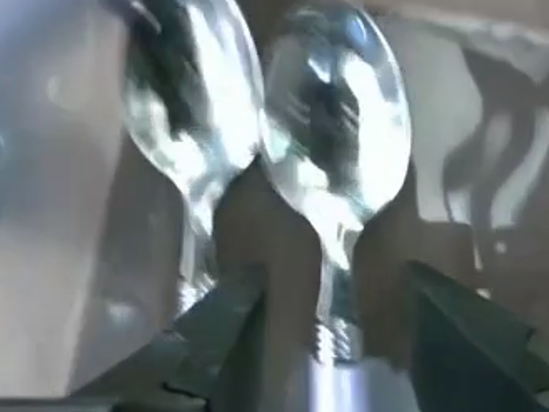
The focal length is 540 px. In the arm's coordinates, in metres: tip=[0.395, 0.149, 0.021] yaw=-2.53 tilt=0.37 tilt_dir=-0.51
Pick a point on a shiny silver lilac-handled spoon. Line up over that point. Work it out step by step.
Shiny silver lilac-handled spoon: pixel (334, 157)
Going straight down, the gripper lands at: (338, 284)
Error right in the picture ≈ 0.000 m
Error up in the picture ≈ 0.026 m
Picture right, in the arm's axes = (cos(yaw), sin(yaw)) = (cos(-2.53), sin(-2.53)) = (-0.819, -0.574)
Picture up, in the arm's axes = (-sin(yaw), cos(yaw)) = (0.574, -0.819)
Move = error right × picture right + error up × picture up = 0.000 × (-0.819, -0.574) + 0.026 × (0.574, -0.819) = (0.015, -0.021) m
Target = tip + move = (0.395, 0.149) + (0.015, -0.021) = (0.410, 0.128) m
Length of the move = √(0.015² + (-0.021)²) = 0.026 m
Lined up already (within 0.02 m)? 0.026 ≥ 0.02, so no
